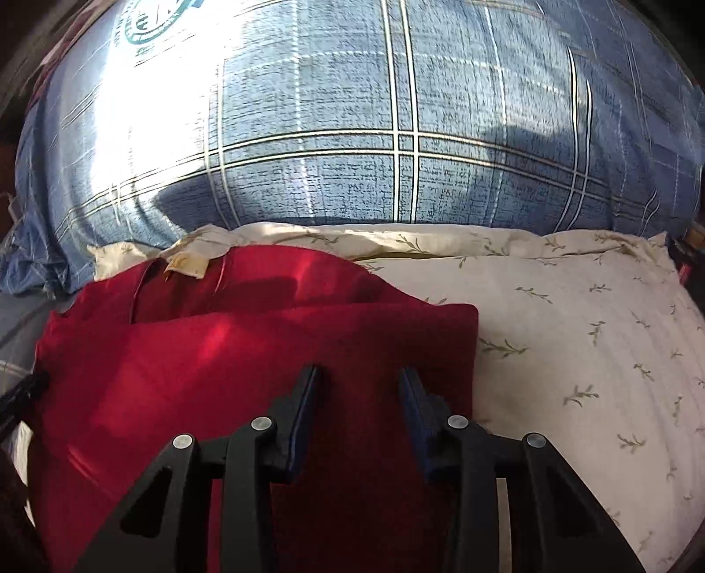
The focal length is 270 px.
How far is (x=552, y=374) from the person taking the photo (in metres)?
0.10

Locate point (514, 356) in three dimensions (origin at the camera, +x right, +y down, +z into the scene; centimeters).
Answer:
(7.5, 2.7, 11.3)

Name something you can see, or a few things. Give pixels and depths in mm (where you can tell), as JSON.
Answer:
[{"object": "red garment", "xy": [220, 353]}, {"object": "cream pillow", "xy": [573, 353], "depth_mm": 107}]

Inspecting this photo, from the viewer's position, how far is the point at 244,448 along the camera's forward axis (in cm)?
6.1

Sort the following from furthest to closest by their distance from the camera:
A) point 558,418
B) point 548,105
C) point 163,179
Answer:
point 163,179 → point 548,105 → point 558,418

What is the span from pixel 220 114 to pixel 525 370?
270 mm

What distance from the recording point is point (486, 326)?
12.6 cm

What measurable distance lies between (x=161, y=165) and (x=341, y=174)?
176 millimetres

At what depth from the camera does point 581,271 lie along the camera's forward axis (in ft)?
0.46

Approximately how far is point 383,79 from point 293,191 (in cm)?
11.3

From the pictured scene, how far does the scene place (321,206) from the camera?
0.679ft

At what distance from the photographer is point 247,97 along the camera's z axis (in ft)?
0.51

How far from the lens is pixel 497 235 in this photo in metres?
0.17

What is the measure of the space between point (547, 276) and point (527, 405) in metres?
0.09

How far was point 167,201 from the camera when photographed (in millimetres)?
204

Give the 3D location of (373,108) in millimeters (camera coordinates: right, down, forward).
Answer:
(12, -136, 159)

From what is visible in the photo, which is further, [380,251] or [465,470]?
[380,251]

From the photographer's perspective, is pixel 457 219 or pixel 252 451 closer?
pixel 252 451
